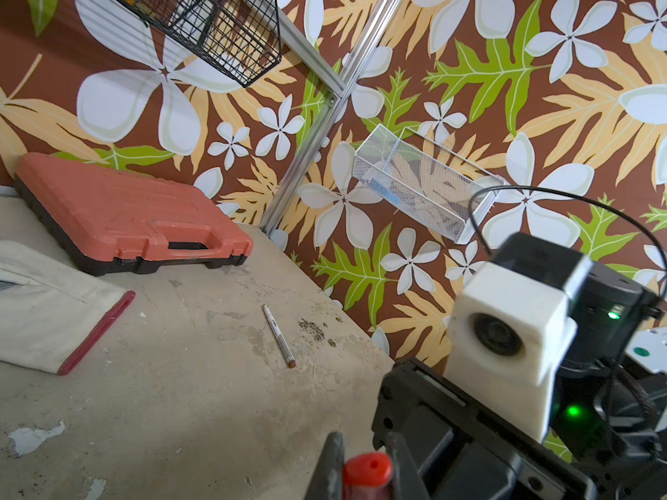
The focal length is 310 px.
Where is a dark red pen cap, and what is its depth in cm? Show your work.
Position in the image: (370, 468)
Edge pixels: (343, 470), (392, 470)
Apparent size = 392 - 343 = 49 px
Physical size ≈ 1.2 cm
Depth = focal length · physical size / apparent size = 310 · 1.2 / 49 = 7.6 cm
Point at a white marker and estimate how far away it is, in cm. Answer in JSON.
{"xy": [273, 326], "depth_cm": 51.0}
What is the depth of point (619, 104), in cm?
56.1
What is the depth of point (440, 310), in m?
0.714
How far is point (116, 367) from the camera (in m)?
0.310
